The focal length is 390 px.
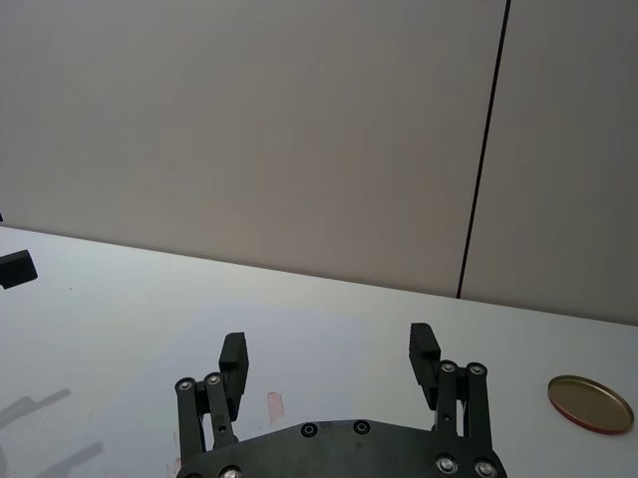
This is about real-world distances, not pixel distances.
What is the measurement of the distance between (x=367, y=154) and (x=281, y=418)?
0.346 m

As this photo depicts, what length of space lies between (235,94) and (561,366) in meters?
0.545

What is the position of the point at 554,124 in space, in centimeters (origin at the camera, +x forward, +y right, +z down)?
(47.0, 28.3, -13.8)

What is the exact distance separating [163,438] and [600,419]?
1.362 feet

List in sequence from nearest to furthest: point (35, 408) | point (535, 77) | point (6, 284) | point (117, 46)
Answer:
point (6, 284) → point (35, 408) → point (535, 77) → point (117, 46)

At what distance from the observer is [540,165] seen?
486 millimetres

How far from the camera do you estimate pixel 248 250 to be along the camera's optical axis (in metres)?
0.621

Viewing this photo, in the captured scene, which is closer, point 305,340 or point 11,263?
point 11,263

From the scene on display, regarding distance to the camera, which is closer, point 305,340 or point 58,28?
point 305,340

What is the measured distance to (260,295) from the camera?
529 mm

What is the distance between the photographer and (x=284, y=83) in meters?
0.537

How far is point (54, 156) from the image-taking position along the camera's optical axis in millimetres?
665

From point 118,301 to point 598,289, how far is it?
62.4 cm

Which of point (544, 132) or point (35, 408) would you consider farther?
point (544, 132)

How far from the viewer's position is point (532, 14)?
444 millimetres

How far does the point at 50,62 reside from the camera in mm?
613

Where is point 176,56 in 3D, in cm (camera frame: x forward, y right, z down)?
(56.4, -20.9, -26.6)

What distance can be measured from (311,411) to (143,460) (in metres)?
0.153

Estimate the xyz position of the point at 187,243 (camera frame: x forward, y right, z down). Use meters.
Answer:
(0.647, -0.220, 0.008)

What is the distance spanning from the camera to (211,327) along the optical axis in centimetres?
47.1

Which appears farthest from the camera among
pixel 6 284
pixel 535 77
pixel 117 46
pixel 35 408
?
pixel 117 46

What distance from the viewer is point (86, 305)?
0.494m

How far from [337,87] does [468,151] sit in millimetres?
191
